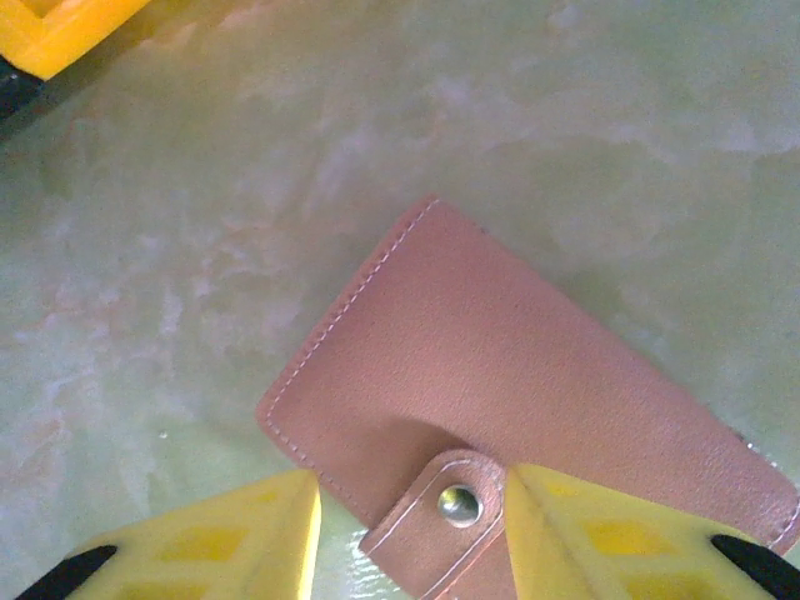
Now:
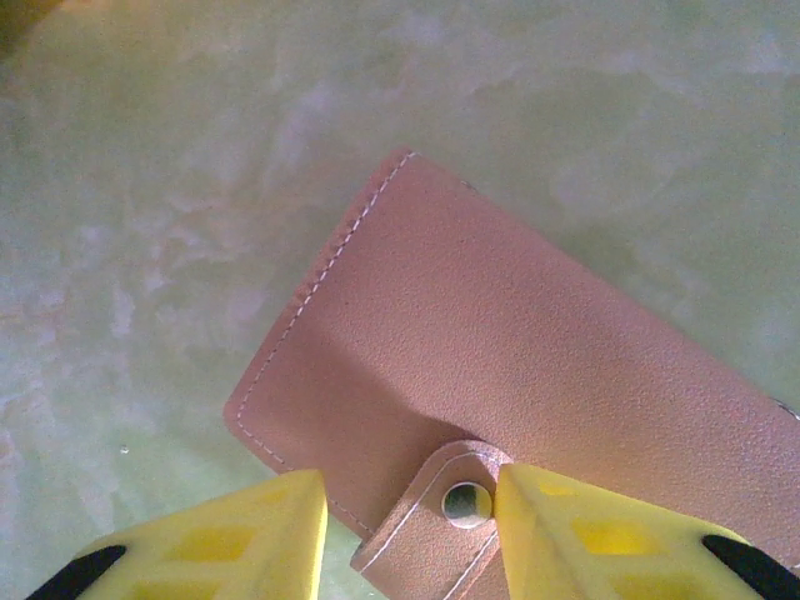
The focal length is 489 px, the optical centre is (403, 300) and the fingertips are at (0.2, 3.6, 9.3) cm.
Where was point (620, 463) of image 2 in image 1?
[600, 475]
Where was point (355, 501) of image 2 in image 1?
[364, 495]
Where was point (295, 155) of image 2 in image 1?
[334, 189]
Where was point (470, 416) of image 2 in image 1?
[470, 429]
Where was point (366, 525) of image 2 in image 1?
[373, 516]
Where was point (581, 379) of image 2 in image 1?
[568, 402]
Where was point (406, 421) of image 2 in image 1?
[413, 429]
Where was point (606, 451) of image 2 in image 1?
[588, 465]
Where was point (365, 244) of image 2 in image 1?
[392, 274]
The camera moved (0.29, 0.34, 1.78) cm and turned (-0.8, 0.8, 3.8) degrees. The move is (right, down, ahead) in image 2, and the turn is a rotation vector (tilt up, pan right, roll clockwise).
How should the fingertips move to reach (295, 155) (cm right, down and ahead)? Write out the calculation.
In image 1: (334, 189)
Lens distortion: small
With the camera's turn undone = (334, 189) rotated by (0.8, -0.8, -3.8) degrees = (319, 187)
Shift in y = 187 - 155 = 32 px
Pixels from centre = 187 - 300 = -113 px
Depth = (focal length * move down - pixels from centre * move ahead) / shift = (489 * 0.34 - (-113) * 1.78) / 32 = (166.26 - (-201.14)) / 32 = 367.4 / 32 = 11.5 cm
Right of the camera = (x - centre x) * depth / focal length = (295 - 403) * 11.5 / 489 = -2.5 cm
Down from the camera = (y - centre y) * depth / focal length = (155 - 300) * 11.5 / 489 = -3.4 cm
From the fingertips = (right, down, depth) - fingertips = (-2.5, -3.4, 11.5) - (0.2, 3.6, 9.3) = (-2.7, -7.0, 2.2) cm
Between the fingers? no
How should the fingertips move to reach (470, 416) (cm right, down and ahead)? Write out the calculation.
In image 1: (470, 429)
Lens distortion: small
With the camera's turn undone = (470, 429) rotated by (0.8, -0.8, -3.8) degrees = (471, 417)
Shift in x = 471 - 470 = 1 px, too small to triangulate
Estimated depth ≈ 9.5 cm
Right of the camera = (x - centre x) * depth / focal length = (470 - 403) * 9.5 / 489 = 1.3 cm
Down from the camera = (y - centre y) * depth / focal length = (416 - 300) * 9.5 / 489 = 2.3 cm
From the fingertips = (right, down, depth) - fingertips = (1.3, 2.3, 9.5) - (0.2, 3.6, 9.3) = (1.1, -1.3, 0.2) cm
Between the fingers? maybe
